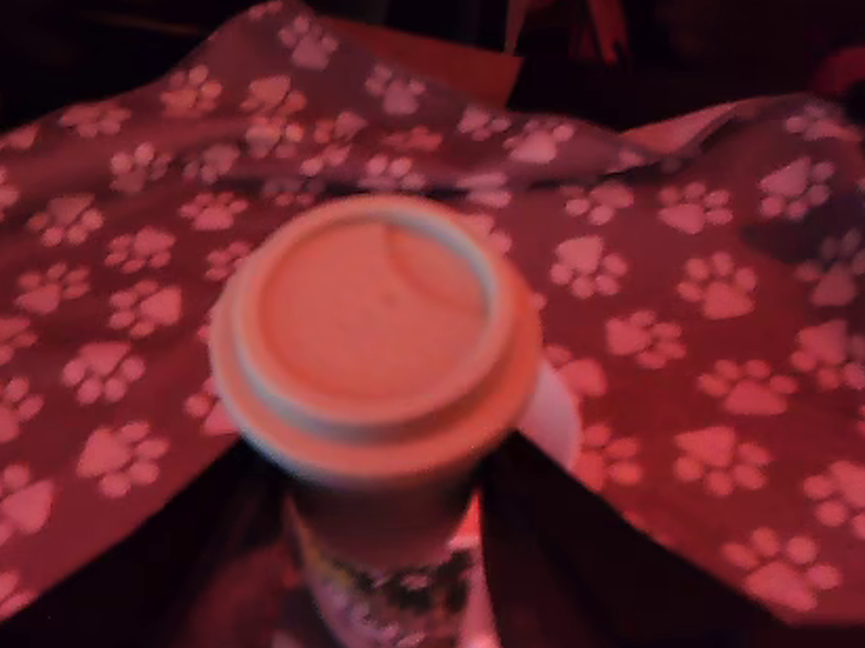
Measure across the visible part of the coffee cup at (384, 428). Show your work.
Physical span ~ 2.8 cm
Endpoints: (215, 375), (480, 458)
Span in pixels = sqrt((480 - 215)**2 + (458 - 375)**2) = 278 px
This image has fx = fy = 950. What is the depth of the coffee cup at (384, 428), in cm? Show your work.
Distance = focal length * physical span / span in pixels = 950 * 2.8 / 278 = 9.6 cm
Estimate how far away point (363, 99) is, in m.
0.511
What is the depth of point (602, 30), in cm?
132.0
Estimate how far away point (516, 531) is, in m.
0.099
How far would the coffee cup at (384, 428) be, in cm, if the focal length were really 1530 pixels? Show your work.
Distance = focal length * physical span / span in pixels = 1530 * 2.8 / 278 = 15.4 cm
